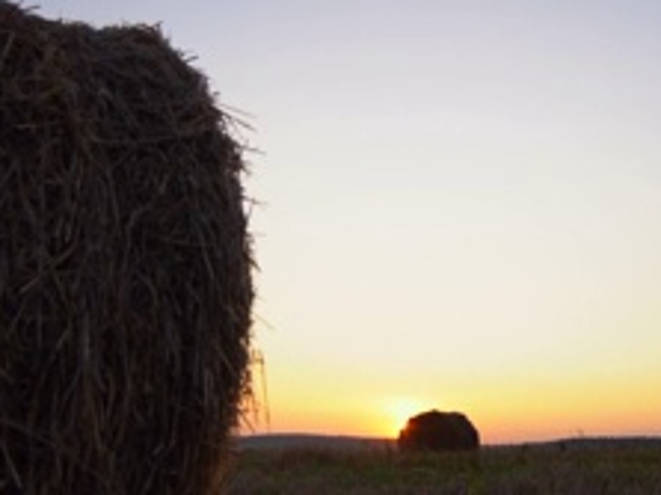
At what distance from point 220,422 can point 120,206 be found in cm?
104

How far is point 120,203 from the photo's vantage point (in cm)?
406

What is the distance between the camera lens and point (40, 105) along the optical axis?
3799 millimetres

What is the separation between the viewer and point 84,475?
3726 millimetres

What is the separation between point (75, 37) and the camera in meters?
4.31

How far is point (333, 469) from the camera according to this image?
1420 cm

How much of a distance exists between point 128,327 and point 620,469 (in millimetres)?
8789

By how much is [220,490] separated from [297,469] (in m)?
10.3

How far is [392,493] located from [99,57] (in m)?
6.39

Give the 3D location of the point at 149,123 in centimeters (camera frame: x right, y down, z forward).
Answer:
(-78, -54, 431)

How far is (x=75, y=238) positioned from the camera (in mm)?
3799

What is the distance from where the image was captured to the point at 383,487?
415 inches

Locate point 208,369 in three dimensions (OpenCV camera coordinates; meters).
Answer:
(-0.52, 0.52, 4.21)

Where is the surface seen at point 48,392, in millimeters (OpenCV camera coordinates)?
(-1034, 537, 3647)

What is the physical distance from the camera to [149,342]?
4.02m

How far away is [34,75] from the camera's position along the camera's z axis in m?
3.81

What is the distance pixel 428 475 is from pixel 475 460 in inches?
131

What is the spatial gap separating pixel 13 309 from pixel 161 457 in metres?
0.92
